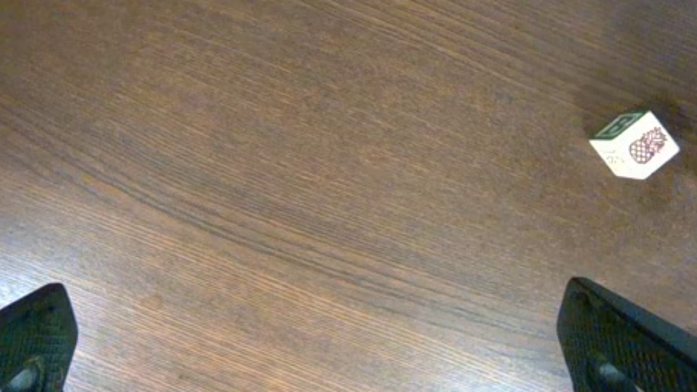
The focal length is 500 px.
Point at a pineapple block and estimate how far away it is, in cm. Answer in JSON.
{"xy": [633, 143], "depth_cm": 29.8}
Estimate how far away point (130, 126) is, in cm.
33.0
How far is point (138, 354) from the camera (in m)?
0.327
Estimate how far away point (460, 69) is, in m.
0.330
